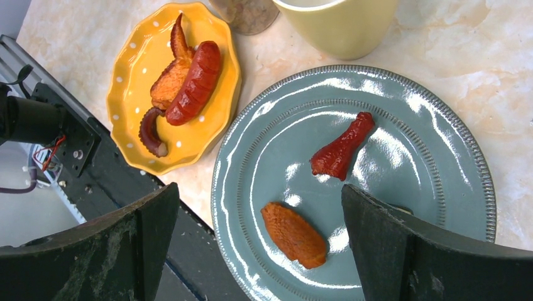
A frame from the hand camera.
From the camera's view, does the small spice jar sit to the right or to the left of the yellow plate at pixel 145,56?
Options: left | right
Answer: right
Is the red sausage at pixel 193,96 narrow enough to fit between the fingers when they open to 5 centimeters?
Options: No | Yes
Answer: Yes
Which vertical direction in the frame gets the small spice jar over to the red sausage?
Options: up | down
Answer: down
Across the image, toward the grey-blue plate at pixel 420,168, which way does the yellow plate at pixel 145,56 need to go? Left or right?
Options: right | left
Answer: right
